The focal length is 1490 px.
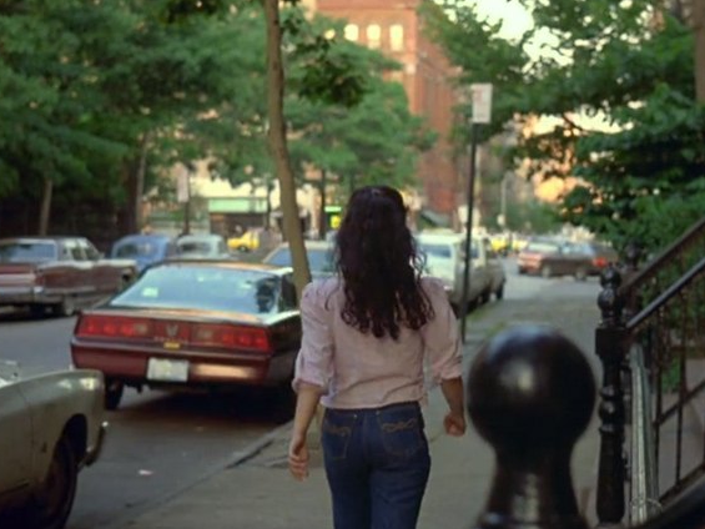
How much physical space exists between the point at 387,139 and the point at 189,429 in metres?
45.4

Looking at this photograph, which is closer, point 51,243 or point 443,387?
point 443,387

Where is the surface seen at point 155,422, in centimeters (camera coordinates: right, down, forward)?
(-185, 149, 1404)

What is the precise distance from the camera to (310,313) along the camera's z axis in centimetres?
535

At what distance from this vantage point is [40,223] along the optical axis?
4265 centimetres

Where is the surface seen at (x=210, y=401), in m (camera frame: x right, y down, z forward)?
(-1.50, 1.44, 15.69)

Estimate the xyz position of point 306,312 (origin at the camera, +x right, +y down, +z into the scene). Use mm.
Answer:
(-166, 173, 5370)

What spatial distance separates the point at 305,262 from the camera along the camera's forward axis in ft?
39.0

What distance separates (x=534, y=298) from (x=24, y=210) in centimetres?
1525

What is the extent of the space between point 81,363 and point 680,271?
6.28 meters

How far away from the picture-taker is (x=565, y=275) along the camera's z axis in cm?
6037

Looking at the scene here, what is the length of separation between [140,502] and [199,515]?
3.46ft

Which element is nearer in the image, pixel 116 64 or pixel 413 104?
pixel 116 64

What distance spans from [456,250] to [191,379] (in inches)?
684

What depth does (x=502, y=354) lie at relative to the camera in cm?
201

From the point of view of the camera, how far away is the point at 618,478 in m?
5.76

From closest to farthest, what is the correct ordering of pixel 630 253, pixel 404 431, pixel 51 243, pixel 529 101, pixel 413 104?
pixel 404 431 < pixel 630 253 < pixel 529 101 < pixel 51 243 < pixel 413 104

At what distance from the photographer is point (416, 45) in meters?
68.0

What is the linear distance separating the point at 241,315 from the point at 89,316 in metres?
1.45

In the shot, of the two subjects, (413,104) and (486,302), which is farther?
(413,104)

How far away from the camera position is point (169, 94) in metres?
37.4

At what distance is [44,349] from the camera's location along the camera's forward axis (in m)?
21.3

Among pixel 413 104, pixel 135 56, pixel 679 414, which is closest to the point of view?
pixel 679 414
